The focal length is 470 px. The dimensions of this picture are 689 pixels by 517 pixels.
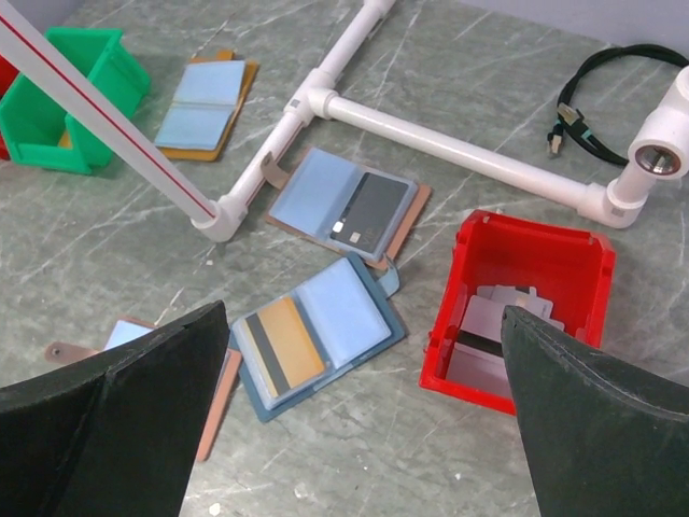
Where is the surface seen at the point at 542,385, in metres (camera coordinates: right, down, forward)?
(0.047, 0.030, 0.107)

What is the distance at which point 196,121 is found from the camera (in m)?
0.606

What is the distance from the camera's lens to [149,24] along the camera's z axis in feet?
2.384

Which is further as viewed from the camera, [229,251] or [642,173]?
[229,251]

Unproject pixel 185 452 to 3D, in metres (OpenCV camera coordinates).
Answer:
(-0.040, 0.049, 0.120)

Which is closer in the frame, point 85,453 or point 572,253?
point 85,453

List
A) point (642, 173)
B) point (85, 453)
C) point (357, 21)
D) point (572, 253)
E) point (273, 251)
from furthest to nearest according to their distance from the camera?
point (357, 21) > point (273, 251) > point (572, 253) > point (642, 173) > point (85, 453)

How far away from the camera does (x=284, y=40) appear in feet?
2.104

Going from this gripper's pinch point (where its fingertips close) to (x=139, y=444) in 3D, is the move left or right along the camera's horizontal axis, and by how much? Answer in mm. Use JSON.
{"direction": "left", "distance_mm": 47}

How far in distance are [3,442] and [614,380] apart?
3.74 inches

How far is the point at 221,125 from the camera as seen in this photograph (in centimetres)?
59.4

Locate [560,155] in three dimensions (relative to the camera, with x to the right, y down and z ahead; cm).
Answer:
(22.6, -10.8, 47.2)

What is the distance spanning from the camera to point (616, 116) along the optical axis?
0.475 m

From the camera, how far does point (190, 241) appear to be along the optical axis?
21.51 inches

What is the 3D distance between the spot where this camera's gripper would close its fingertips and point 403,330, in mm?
294

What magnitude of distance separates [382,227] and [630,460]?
1.356 ft

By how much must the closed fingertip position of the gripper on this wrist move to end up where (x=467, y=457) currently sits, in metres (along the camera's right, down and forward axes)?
(0.099, 0.150, 0.238)

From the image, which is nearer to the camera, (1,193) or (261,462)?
(261,462)

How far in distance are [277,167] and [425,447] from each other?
33.3cm

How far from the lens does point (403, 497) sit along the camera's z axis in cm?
38.9

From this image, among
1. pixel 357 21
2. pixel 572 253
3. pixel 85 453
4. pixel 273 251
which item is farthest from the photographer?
pixel 357 21

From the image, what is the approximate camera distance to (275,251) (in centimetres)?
51.3

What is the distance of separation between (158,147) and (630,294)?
56.1 cm

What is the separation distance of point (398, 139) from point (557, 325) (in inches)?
10.11

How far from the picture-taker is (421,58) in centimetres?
57.1

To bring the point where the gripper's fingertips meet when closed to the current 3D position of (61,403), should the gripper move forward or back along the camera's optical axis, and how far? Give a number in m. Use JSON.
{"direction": "back", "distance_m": 0.073}

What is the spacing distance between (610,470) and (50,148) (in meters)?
0.680
